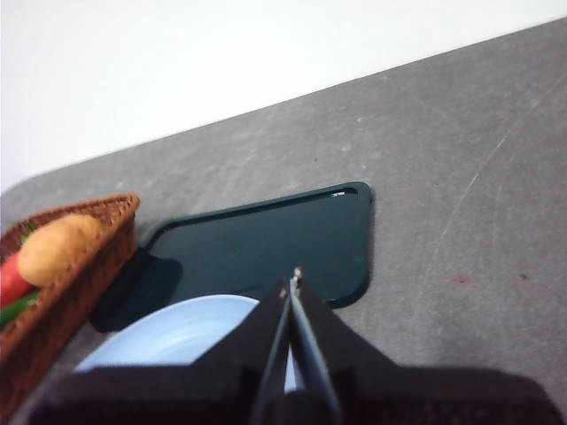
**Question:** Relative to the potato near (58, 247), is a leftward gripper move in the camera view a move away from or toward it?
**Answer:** toward

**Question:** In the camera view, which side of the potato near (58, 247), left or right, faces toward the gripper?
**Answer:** right

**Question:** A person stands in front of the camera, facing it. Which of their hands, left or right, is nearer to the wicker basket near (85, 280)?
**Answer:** right

